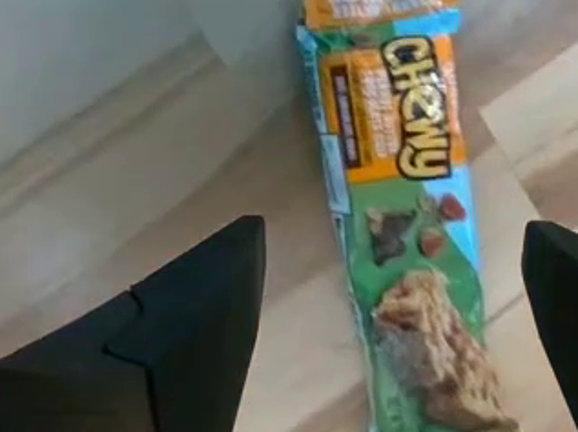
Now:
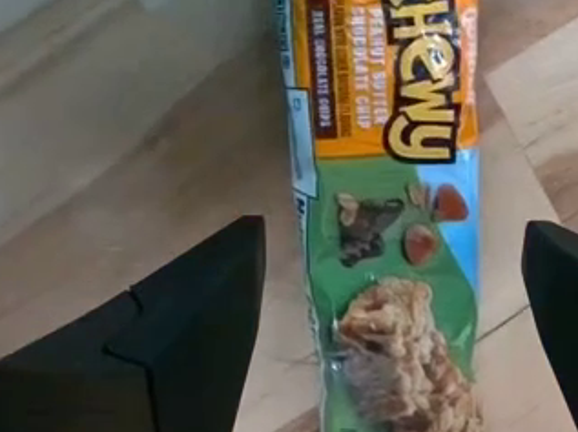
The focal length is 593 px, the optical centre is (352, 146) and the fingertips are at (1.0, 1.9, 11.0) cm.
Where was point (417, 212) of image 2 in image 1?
[427, 217]
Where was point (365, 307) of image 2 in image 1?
[395, 295]
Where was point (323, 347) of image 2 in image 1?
[366, 332]
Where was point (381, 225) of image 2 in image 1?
[401, 230]
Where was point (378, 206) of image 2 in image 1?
[397, 216]
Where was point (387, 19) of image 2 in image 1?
[390, 76]
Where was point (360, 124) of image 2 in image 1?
[378, 155]
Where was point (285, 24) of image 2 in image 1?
[315, 88]
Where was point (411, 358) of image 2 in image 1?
[436, 332]
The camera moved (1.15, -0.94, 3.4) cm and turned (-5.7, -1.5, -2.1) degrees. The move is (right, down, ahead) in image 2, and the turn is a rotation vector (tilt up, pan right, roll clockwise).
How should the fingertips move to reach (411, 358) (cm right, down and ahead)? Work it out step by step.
Same point in image 1: (436, 332)
Lens distortion: small
Corrected for the turn = (436, 332) rotated by (5.7, 1.5, 2.1) degrees = (444, 273)
Disparity in y = 273 - 358 = -85 px
Pixels from centre = 273 - 146 = 127 px
Depth = (focal length × move down - pixels from centre × move ahead) / disparity = (593 × (-0.94) - 127 × 3.4) / (-85) = (-557.42 - 431.8) / (-85) = -989.22 / (-85) = 11.6 cm
Right of the camera = (x - centre x) × depth / focal length = (411 - 352) × 11.6 / 593 = 1.2 cm
Down from the camera = (y - centre y) × depth / focal length = (358 - 146) × 11.6 / 593 = 4.1 cm
From the fingertips = (right, down, depth) - fingertips = (1.2, 4.1, 11.6) - (1.0, 1.9, 11.0) = (0.2, 2.2, 0.6) cm
Would the fingertips close on that exact spot? no
